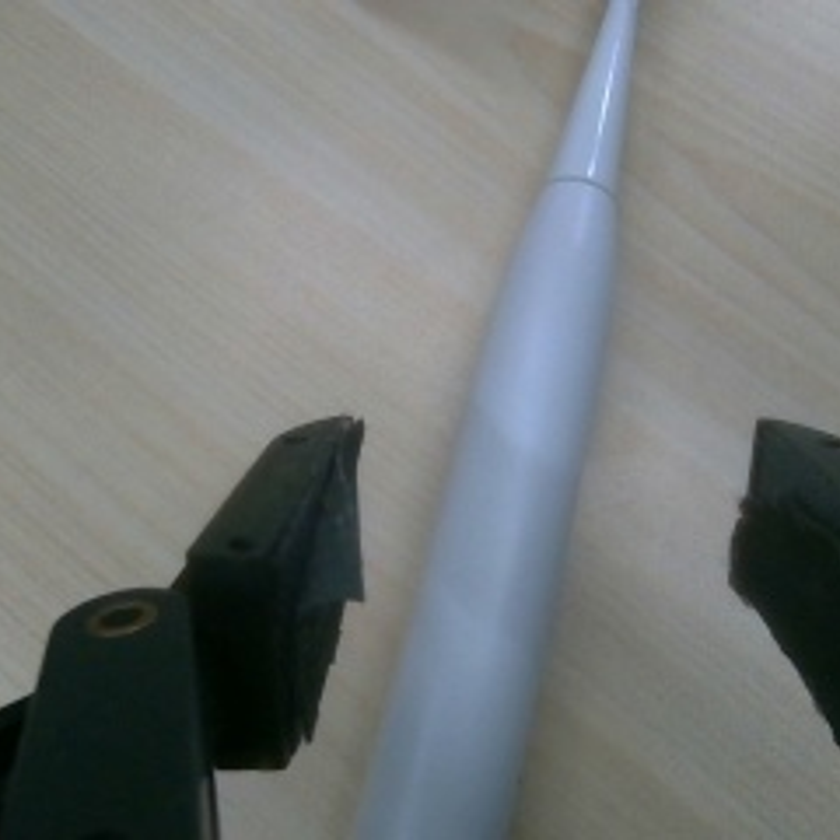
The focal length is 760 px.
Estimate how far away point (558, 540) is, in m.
0.148
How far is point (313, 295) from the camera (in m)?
0.173
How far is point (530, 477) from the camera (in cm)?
14.7
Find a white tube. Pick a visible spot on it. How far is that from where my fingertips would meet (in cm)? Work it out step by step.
Where the fingertips would meet: at (541, 478), depth ≈ 11.2 cm
White tube: at (449, 761), depth ≈ 13.2 cm
Forward = object depth - fingertip depth = 13.2 - 11.2 = 2.0 cm
Right of the fingertips ≈ -1.4 cm
Down from the fingertips ≈ 5.1 cm
Straight-line distance = sqrt(forward^2 + right^2 + down^2) = sqrt(2.0^2 + (-1.4)^2 + 5.1^2) = 5.7 cm
